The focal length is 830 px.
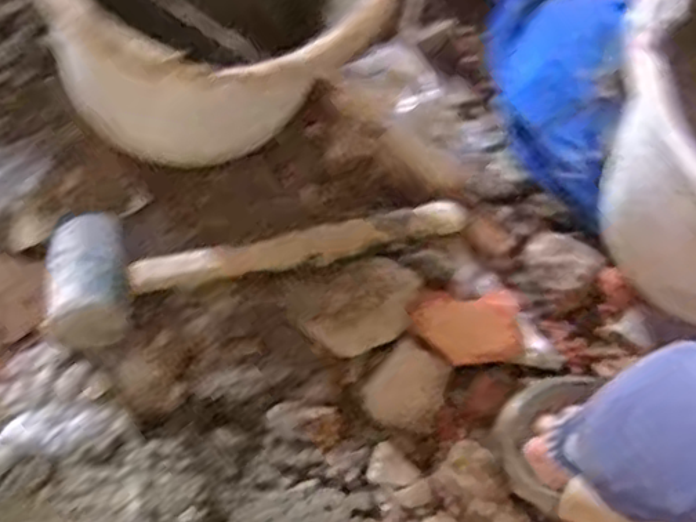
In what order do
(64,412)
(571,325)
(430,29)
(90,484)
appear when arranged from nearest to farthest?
(90,484), (64,412), (571,325), (430,29)

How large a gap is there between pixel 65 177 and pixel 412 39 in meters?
0.321

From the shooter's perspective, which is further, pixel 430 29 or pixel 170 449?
pixel 430 29

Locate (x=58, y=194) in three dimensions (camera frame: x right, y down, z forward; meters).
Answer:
(-0.231, -0.053, 0.649)

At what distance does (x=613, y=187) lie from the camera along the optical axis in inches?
25.70

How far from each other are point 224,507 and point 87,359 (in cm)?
14.9

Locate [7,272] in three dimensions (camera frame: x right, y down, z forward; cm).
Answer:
(-26.5, 0.9, 62.5)

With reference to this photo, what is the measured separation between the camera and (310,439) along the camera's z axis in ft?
2.011

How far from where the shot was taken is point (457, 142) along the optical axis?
0.734m

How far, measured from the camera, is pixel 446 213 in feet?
2.115

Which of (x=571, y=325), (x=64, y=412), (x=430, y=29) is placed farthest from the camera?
(x=430, y=29)

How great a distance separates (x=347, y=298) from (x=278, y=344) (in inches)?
2.57

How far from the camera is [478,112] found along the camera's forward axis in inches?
29.31

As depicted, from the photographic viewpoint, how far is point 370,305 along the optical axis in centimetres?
60.9

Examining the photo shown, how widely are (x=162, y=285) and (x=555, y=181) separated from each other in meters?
0.323

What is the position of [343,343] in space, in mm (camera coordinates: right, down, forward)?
(-5, 61, 614)

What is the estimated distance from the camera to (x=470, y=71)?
0.756 metres

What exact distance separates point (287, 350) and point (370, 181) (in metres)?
0.158

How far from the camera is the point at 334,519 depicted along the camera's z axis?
58.4cm

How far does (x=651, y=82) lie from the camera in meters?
0.531

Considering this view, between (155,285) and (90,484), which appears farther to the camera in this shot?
(155,285)

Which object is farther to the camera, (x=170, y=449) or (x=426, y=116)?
(x=426, y=116)

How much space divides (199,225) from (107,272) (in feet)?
0.373
